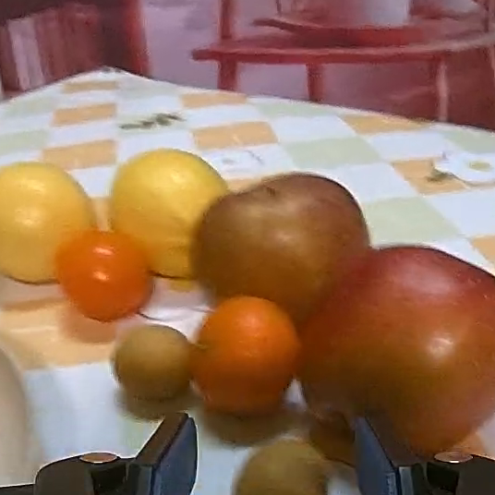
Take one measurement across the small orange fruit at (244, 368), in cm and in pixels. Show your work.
True size ≈ 3.7 cm
Edge pixels: (238, 414), (254, 297)
Apparent size = √((254 − 238)² + (414 − 297)²) = 118 px
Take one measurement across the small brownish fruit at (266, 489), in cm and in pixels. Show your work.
True size ≈ 2.4 cm
Edge pixels: (234, 489), (326, 489)
Apparent size = 326 − 234 = 92 px
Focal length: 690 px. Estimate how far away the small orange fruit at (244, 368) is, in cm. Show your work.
Distance = focal length × true size ÷ apparent size = 690 × 3.7 ÷ 118 = 21.6 cm
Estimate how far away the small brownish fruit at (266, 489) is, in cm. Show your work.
Distance = focal length × true size ÷ apparent size = 690 × 2.4 ÷ 92 = 18.0 cm
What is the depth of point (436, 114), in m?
1.00
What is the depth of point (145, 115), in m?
0.54
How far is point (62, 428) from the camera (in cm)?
22.5
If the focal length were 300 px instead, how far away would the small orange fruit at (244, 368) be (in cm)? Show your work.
Distance = focal length × true size ÷ apparent size = 300 × 3.7 ÷ 118 = 9.4 cm
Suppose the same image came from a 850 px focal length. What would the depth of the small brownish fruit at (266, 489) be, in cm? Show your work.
Distance = focal length × true size ÷ apparent size = 850 × 2.4 ÷ 92 = 22.2 cm
